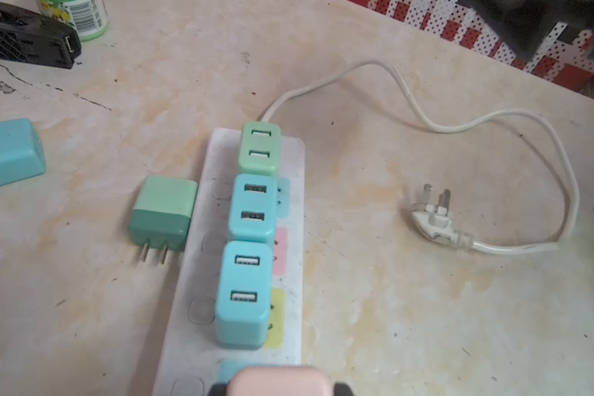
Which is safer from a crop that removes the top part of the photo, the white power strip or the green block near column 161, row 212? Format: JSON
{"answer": "the white power strip"}

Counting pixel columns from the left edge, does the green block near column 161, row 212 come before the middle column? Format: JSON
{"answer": "yes"}

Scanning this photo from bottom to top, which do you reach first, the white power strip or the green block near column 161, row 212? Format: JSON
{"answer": "the white power strip"}

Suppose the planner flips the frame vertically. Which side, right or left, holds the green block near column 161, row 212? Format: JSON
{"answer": "left"}

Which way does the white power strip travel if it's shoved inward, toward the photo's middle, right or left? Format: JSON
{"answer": "right"}

